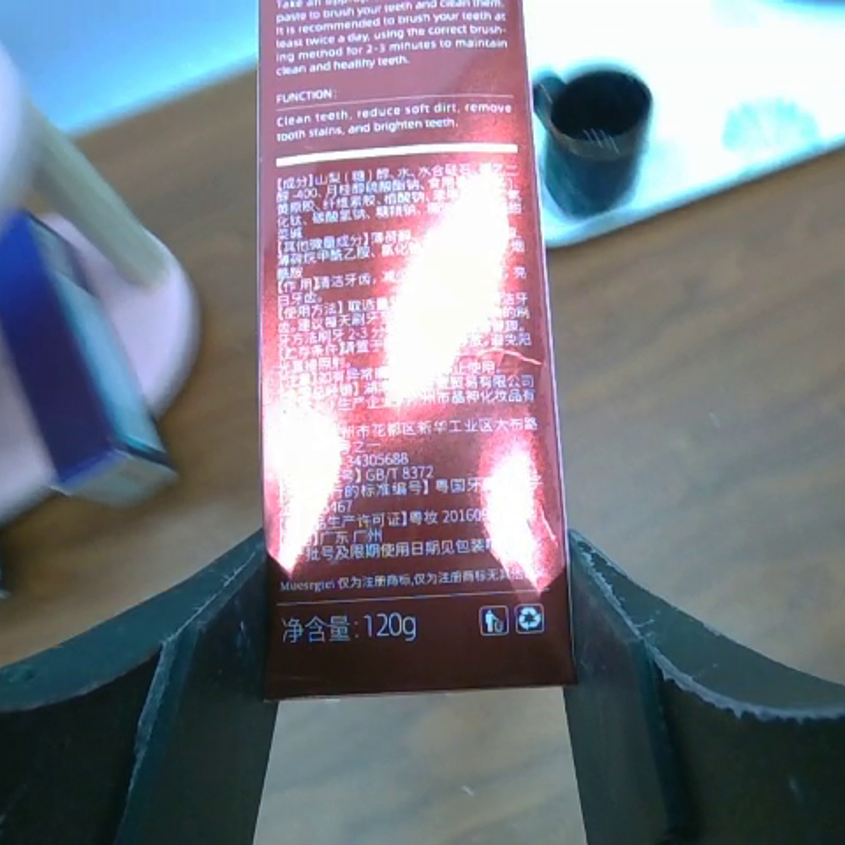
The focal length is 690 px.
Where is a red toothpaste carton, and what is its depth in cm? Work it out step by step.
Pixel: (411, 462)
Edges: (261, 349), (550, 344)
Size in pixels = sqrt((550 - 261)^2 + (349 - 344)^2) = 289 px
Actual size ≈ 5.4 cm
Distance from the camera = focal length * actual size / size in pixels = 690 * 5.4 / 289 = 12.9 cm
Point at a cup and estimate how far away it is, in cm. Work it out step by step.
Pixel: (595, 115)
Edges: (589, 71), (605, 209)
Size in pixels = sqrt((605 - 589)^2 + (209 - 71)^2) = 139 px
Actual size ≈ 8.2 cm
Distance from the camera = focal length * actual size / size in pixels = 690 * 8.2 / 139 = 40.7 cm
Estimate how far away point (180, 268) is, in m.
0.46
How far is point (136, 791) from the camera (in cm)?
7.0
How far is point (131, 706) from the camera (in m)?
0.07
